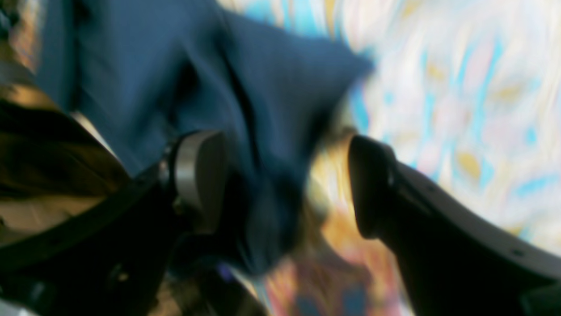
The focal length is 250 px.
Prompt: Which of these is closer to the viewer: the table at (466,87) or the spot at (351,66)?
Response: The table at (466,87)

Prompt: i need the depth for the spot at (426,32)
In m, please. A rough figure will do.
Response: 0.12 metres

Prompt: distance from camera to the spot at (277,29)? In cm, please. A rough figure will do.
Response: 16 centimetres

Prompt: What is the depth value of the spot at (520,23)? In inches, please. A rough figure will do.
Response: 4 inches

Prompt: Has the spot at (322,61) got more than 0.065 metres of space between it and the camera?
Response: Yes

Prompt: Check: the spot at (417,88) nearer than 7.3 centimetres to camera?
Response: No

